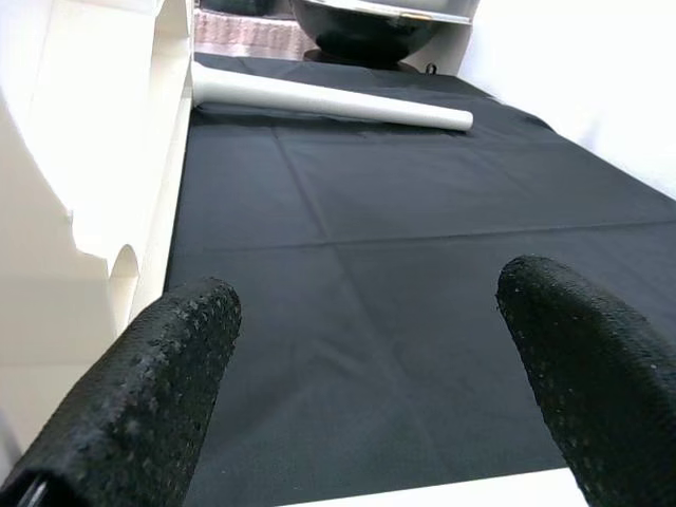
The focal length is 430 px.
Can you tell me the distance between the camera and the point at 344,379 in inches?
8.98

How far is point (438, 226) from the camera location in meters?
0.386

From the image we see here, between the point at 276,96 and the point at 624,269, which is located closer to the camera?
the point at 624,269

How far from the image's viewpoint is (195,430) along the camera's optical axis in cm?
7.5

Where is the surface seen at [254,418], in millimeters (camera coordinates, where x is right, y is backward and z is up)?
(-41, -202, -80)

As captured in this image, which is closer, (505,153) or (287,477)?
(287,477)

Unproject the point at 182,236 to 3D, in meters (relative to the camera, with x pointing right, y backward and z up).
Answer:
(-0.117, -0.317, 0.010)

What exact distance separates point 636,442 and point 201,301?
0.073 metres

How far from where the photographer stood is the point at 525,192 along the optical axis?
1.568 feet

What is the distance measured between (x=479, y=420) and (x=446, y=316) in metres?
0.077

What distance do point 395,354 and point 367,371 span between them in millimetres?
22

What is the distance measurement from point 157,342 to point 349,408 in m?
0.165

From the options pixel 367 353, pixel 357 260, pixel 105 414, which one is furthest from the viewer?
pixel 357 260

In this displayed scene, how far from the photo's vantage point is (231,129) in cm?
49.5

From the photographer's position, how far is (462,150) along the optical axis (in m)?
0.561

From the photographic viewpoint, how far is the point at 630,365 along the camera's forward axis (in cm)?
6.2

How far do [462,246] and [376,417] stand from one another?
192 mm

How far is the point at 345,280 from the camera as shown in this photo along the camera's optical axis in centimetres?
30.0

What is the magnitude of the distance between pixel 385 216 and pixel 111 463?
343 millimetres

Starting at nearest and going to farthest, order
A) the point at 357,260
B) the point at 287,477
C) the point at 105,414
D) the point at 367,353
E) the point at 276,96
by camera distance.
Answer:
1. the point at 105,414
2. the point at 287,477
3. the point at 367,353
4. the point at 357,260
5. the point at 276,96

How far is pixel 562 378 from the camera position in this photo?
0.077m

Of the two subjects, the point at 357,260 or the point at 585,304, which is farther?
the point at 357,260

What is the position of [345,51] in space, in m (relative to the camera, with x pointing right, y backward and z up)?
(0.010, -0.970, 0.444)
